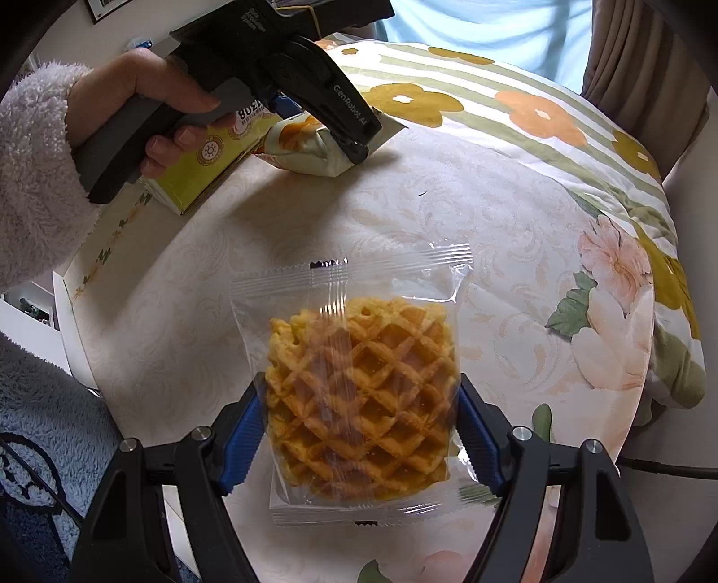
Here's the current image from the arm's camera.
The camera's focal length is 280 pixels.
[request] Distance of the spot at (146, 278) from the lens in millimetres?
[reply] Approximately 209 mm.
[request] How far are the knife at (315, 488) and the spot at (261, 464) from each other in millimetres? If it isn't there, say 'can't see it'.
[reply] can't see it
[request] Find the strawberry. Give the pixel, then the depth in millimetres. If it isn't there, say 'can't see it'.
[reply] can't see it
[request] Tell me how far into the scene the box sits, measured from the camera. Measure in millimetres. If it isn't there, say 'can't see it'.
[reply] Approximately 208 mm.
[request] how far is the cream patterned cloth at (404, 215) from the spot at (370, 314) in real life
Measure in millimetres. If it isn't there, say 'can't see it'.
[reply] Approximately 124 mm.
